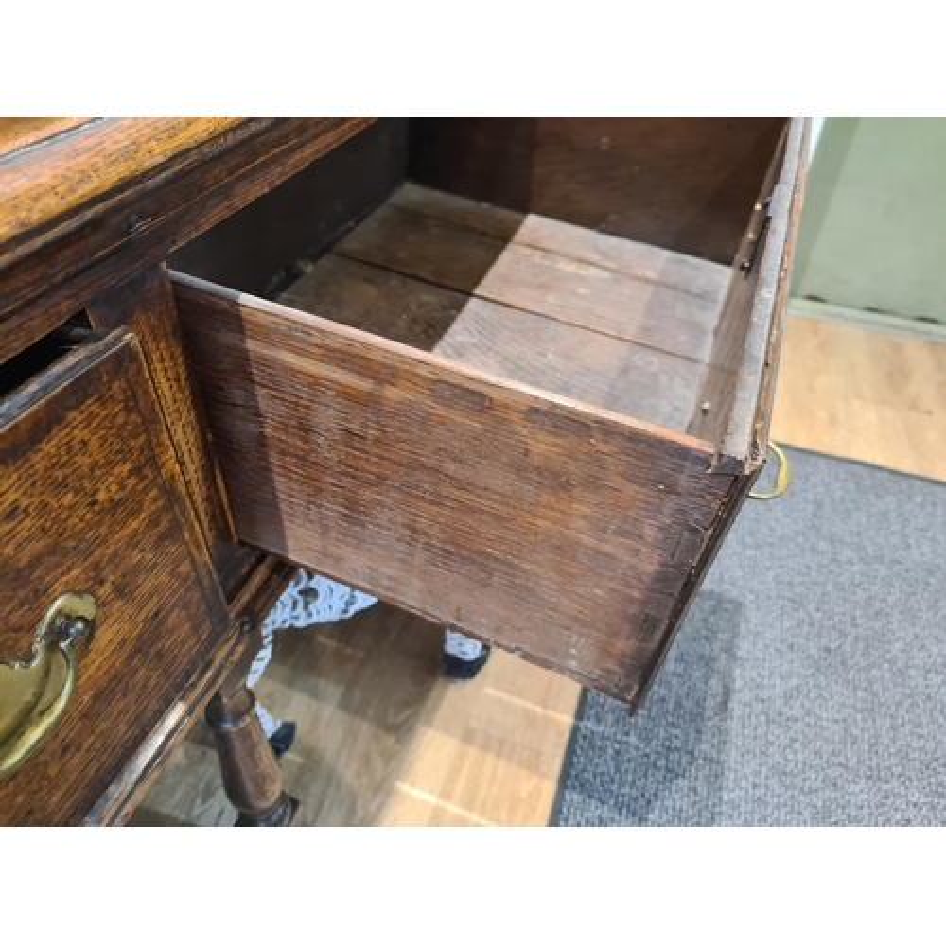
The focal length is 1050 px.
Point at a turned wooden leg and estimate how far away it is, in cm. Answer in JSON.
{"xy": [248, 752], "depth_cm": 98.7}
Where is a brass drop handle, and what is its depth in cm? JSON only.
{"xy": [778, 477], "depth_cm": 79.3}
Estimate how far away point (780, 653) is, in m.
1.41
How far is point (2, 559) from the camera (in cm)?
57.5
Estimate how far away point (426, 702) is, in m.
1.32
